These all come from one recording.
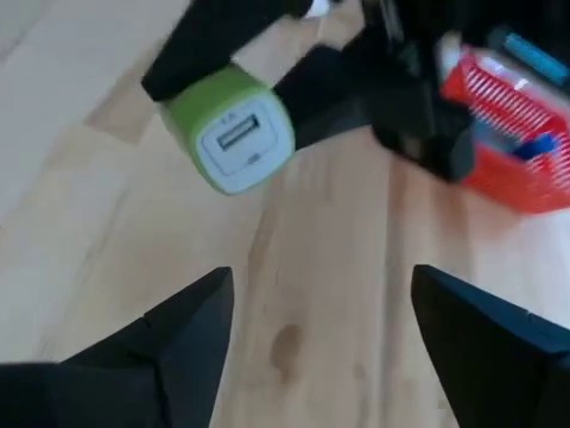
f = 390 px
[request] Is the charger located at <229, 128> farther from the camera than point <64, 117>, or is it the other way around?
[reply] Point <64, 117>
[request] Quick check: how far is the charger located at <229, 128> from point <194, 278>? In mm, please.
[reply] 130 mm
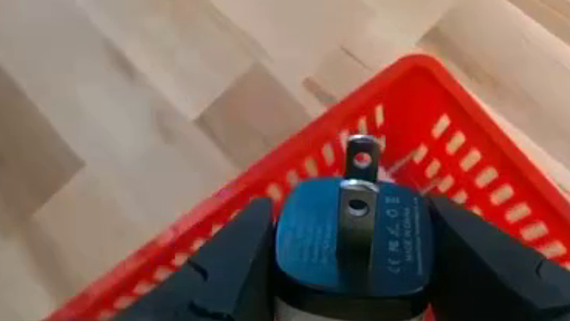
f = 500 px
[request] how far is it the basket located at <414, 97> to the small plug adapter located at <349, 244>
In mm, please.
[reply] 82 mm
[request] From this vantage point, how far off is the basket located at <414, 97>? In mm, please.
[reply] 155 mm
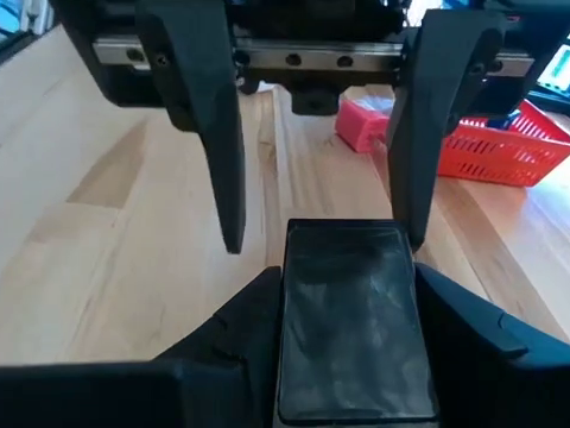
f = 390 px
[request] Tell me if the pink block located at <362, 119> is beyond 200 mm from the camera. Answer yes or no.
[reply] Yes
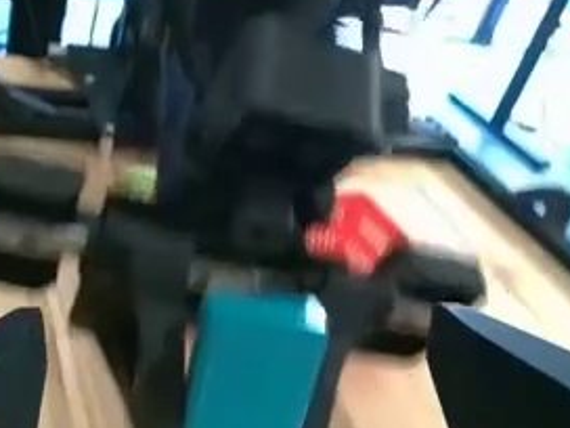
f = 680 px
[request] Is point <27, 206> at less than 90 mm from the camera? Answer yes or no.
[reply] No
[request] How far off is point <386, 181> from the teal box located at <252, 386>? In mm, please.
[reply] 579 mm
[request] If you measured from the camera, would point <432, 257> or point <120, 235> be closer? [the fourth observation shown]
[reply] Point <120, 235>
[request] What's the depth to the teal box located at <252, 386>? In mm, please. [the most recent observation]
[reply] 194 mm
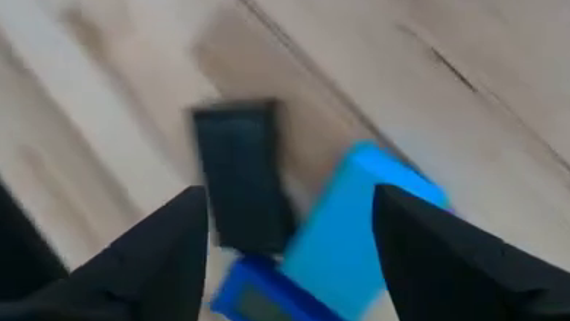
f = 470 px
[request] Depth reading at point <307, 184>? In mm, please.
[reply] 189 mm
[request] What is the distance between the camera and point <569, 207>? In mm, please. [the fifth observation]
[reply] 148 mm
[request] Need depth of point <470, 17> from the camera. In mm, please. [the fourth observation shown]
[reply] 4054 mm
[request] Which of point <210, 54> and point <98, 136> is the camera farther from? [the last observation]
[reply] Point <98, 136>
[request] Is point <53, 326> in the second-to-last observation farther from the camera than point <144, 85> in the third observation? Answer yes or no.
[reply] Yes
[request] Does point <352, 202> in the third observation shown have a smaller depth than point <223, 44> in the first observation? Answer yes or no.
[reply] No
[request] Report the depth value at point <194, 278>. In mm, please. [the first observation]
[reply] 213 mm
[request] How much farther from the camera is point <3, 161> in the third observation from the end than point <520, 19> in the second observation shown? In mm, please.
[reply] 40 mm
